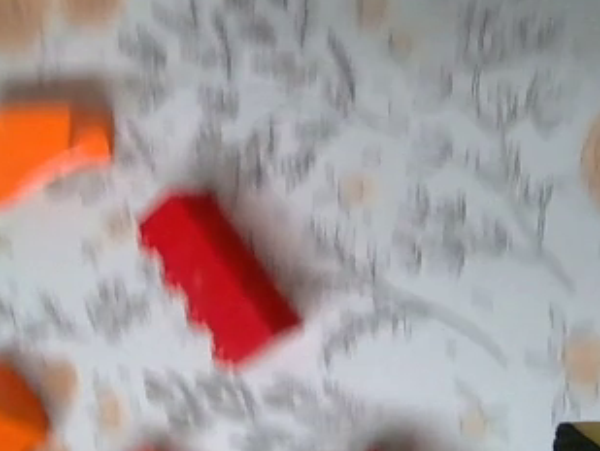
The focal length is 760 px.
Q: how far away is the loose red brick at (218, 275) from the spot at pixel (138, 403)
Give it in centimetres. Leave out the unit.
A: 7.8
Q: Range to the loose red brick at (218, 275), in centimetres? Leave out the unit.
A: 25.6
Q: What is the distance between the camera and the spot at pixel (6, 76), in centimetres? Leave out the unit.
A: 32.0
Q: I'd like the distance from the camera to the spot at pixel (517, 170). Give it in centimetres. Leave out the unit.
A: 25.9
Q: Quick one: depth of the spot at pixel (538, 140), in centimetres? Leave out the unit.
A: 25.7
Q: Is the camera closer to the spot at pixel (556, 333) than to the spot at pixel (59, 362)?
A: yes
